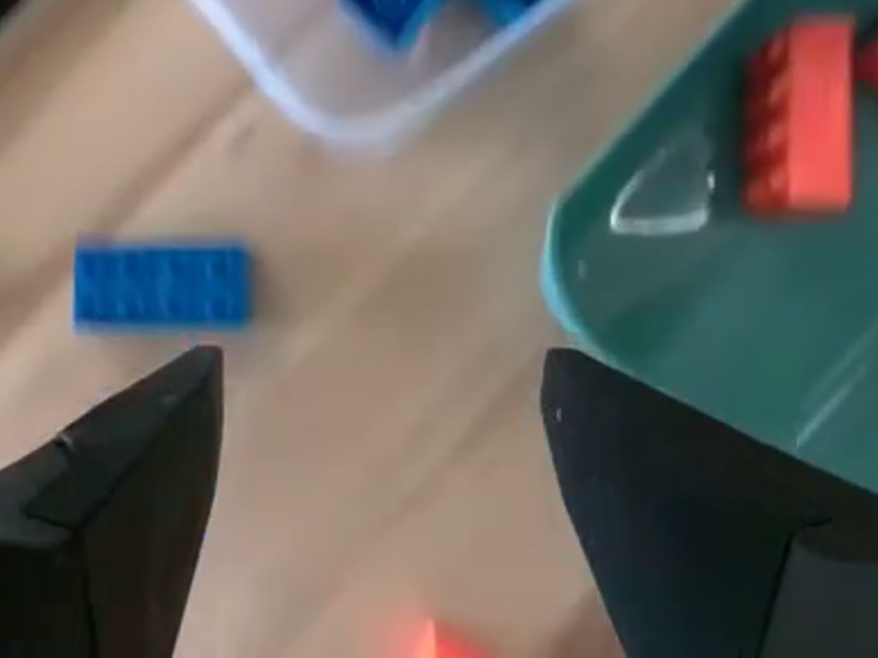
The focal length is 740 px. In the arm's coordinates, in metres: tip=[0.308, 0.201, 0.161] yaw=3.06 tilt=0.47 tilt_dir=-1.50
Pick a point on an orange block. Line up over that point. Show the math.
Orange block: pixel (802, 68)
Where the gripper would land: (394, 362)
Offset right in the picture ≈ 0.138 m
Offset up in the picture ≈ 0.100 m
Picture right, in the arm's axes = (cos(yaw), sin(yaw)) = (cos(3.06), sin(3.06)) = (-0.997, 0.082)
Picture up, in the arm's axes = (-sin(yaw), cos(yaw)) = (-0.082, -0.997)
Move = offset right * picture right + offset up * picture up = 0.138 * (-0.997, 0.082) + 0.100 * (-0.082, -0.997) = (-0.146, -0.088) m
New position = tip + move = (0.308, 0.201) + (-0.146, -0.088) = (0.162, 0.113) m
Length of the move = sqrt((-0.146)^2 + (-0.088)^2) = 0.170 m
Already lined up (within 0.02 m)? 0.170 >= 0.02, so no
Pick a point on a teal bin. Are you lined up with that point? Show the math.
Teal bin: pixel (847, 331)
Where the gripper would land: (394, 362)
Offset right in the picture ≈ 0.166 m
Offset up in the picture ≈ 0.012 m
Picture right, in the arm's axes = (cos(yaw), sin(yaw)) = (cos(3.06), sin(3.06)) = (-0.997, 0.082)
Picture up, in the arm's axes = (-sin(yaw), cos(yaw)) = (-0.082, -0.997)
Move = offset right * picture right + offset up * picture up = 0.166 * (-0.997, 0.082) + 0.012 * (-0.082, -0.997) = (-0.166, 0.002) m
New position = tip + move = (0.308, 0.201) + (-0.166, 0.002) = (0.142, 0.203) m
Length of the move = sqrt((-0.166)^2 + 0.002^2) = 0.166 m
Lined up (within 0.02 m)? 0.166 >= 0.02, so no
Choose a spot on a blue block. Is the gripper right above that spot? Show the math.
Blue block: pixel (152, 286)
Where the gripper would land: (394, 362)
Offset right in the picture ≈ -0.090 m
Offset up in the picture ≈ 0.029 m
Picture right, in the arm's axes = (cos(yaw), sin(yaw)) = (cos(3.06), sin(3.06)) = (-0.997, 0.082)
Picture up, in the arm's axes = (-sin(yaw), cos(yaw)) = (-0.082, -0.997)
Move = offset right * picture right + offset up * picture up = -0.090 * (-0.997, 0.082) + 0.029 * (-0.082, -0.997) = (0.087, -0.036) m
New position = tip + move = (0.308, 0.201) + (0.087, -0.036) = (0.395, 0.165) m
Length of the move = sqrt(0.087^2 + (-0.036)^2) = 0.094 m
Lined up (within 0.02 m)? 0.094 >= 0.02, so no
